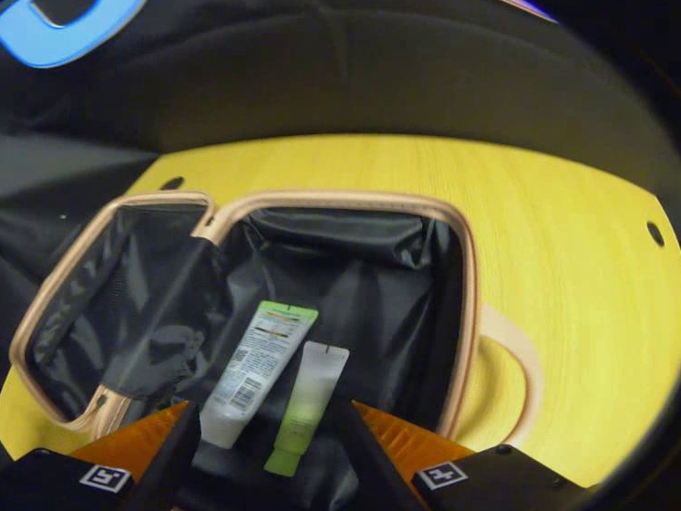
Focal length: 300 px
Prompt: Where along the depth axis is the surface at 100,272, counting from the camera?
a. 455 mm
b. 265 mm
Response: b

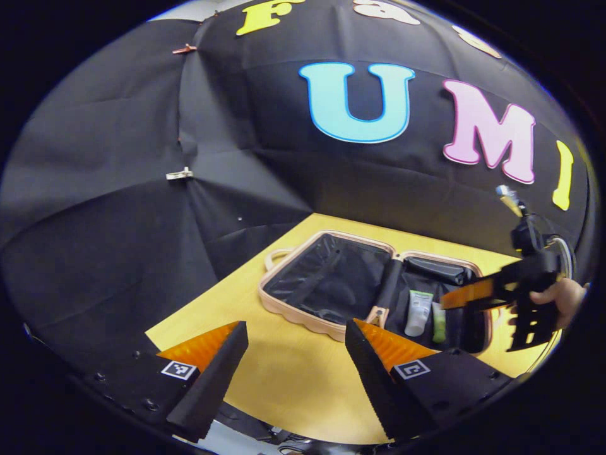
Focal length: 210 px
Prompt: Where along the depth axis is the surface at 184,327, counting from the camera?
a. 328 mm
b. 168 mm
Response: a

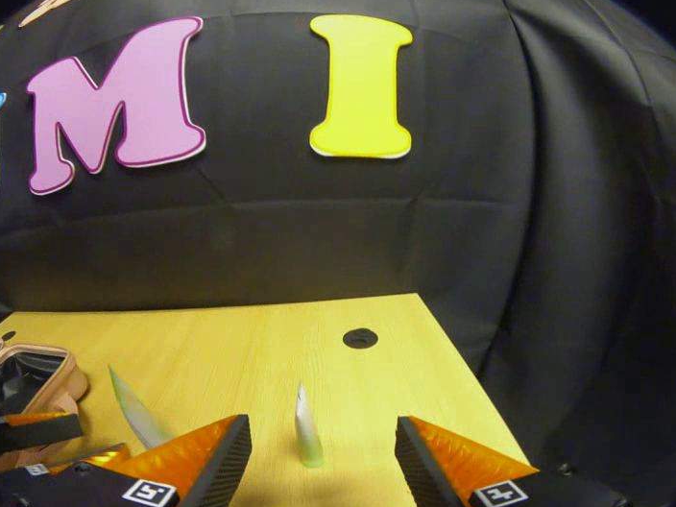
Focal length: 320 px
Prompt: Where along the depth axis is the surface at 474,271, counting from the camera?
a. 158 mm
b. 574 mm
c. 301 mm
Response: b

